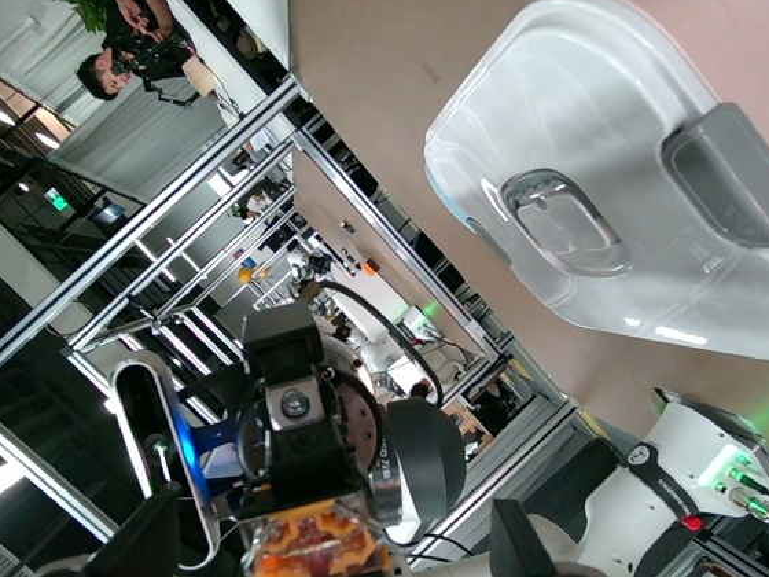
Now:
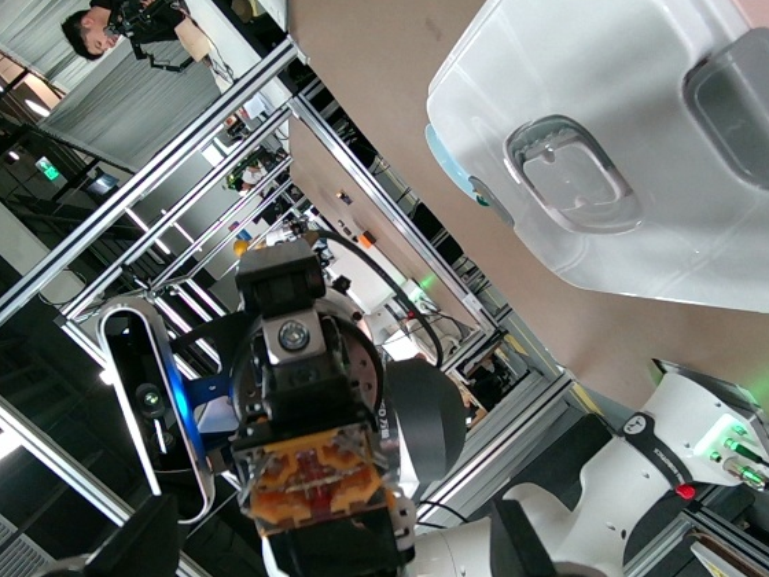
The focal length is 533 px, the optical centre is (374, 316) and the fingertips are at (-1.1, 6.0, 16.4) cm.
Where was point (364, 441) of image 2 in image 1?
[359, 509]
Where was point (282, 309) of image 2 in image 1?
[284, 376]
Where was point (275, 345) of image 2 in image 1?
[277, 413]
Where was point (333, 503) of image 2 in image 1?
[331, 566]
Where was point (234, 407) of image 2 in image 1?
[238, 453]
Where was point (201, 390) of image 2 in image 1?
[207, 438]
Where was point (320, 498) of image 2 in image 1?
[319, 561]
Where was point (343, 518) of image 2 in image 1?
out of view
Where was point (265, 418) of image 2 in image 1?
[268, 485]
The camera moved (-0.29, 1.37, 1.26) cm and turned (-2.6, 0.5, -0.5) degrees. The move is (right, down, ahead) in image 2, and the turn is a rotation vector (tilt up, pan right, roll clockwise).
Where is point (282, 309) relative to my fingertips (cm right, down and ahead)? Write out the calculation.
Match in image 1: (284, 376)
Lens distortion: small
With the camera's turn undone = (284, 376) rotated by (2.6, -0.5, 0.5) degrees = (279, 351)
Shift in y = 351 - 309 = 42 px
Pixels from centre = 351 - 316 = 35 px
Depth = (focal length * move down - pixels from centre * move ahead) / shift = (533 * 1.37 - 35 * 1.26) / 42 = (730.21 - 44.1) / 42 = 686.11 / 42 = 16.3 cm
Right of the camera = (x - centre x) * depth / focal length = (282 - 374) * 16.3 / 533 = -2.8 cm
Down from the camera = (y - centre y) * depth / focal length = (309 - 316) * 16.3 / 533 = -0.2 cm
From the fingertips = (right, down, depth) - fingertips = (-2.8, -0.2, 16.3) - (-1.1, 6.0, 16.4) = (-1.7, -6.2, -0.1) cm
Is that point where the fingertips would close? no
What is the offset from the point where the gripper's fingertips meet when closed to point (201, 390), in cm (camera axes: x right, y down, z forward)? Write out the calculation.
Match in image 1: (207, 438)
Lens distortion: small
With the camera's turn undone = (207, 438) rotated by (2.6, -0.5, 0.5) degrees = (202, 412)
Shift in y = 412 - 390 = 22 px
Pixels from centre = 412 - 316 = 96 px
Depth = (focal length * move down - pixels from centre * move ahead) / shift = (533 * 1.37 - 96 * 1.26) / 22 = (730.21 - 120.96) / 22 = 609.25 / 22 = 27.7 cm
Right of the camera = (x - centre x) * depth / focal length = (201 - 374) * 27.7 / 533 = -9.0 cm
Down from the camera = (y - centre y) * depth / focal length = (390 - 316) * 27.7 / 533 = 3.8 cm
From the fingertips = (right, down, depth) - fingertips = (-9.0, 3.8, 27.7) - (-1.1, 6.0, 16.4) = (-7.9, -2.2, 11.3) cm
Is that point where the fingertips would close? no
